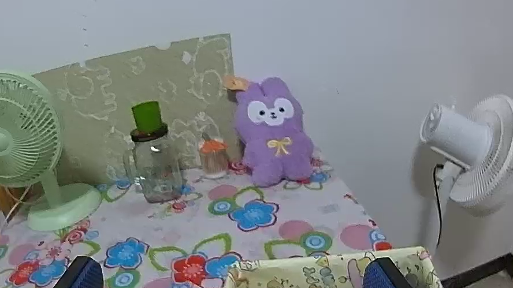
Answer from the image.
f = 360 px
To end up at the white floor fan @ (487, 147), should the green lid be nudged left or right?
right
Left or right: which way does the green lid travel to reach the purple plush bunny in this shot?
right
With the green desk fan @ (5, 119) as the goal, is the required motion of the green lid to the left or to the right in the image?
left
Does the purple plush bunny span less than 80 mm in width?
no
